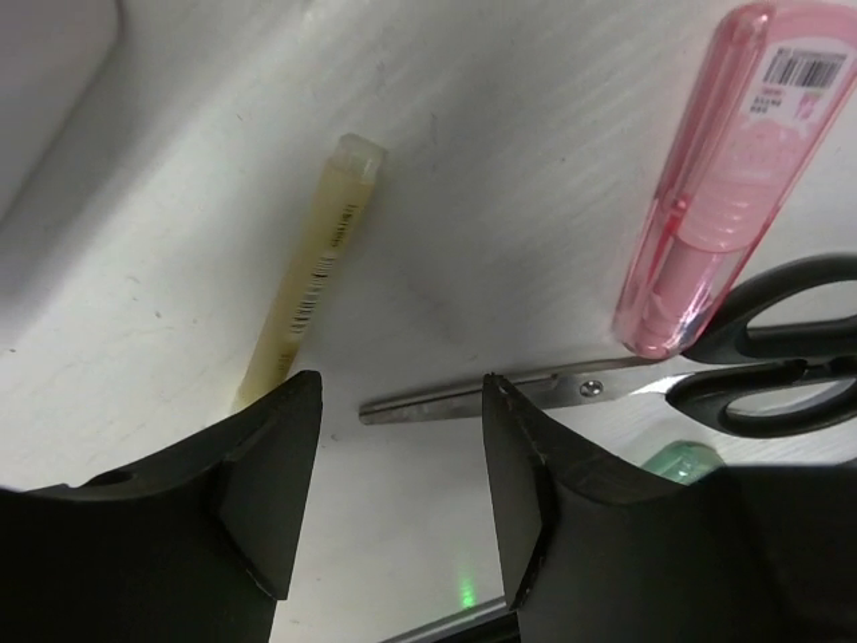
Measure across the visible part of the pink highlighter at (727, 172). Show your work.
Actual size ≈ 2.7 cm
Opposite edges: (671, 147), (785, 198)
Size in pixels = √((785 − 671)² + (198 − 147)²) = 125 px
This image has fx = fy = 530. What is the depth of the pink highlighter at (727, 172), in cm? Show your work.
Distance = focal length × actual size ÷ size in pixels = 530 × 2.7 ÷ 125 = 11.4 cm
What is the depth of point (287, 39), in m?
0.103
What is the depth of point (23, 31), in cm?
9.8
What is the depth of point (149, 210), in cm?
12.4
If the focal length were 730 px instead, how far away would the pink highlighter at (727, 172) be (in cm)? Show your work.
Distance = focal length × actual size ÷ size in pixels = 730 × 2.7 ÷ 125 = 15.8 cm
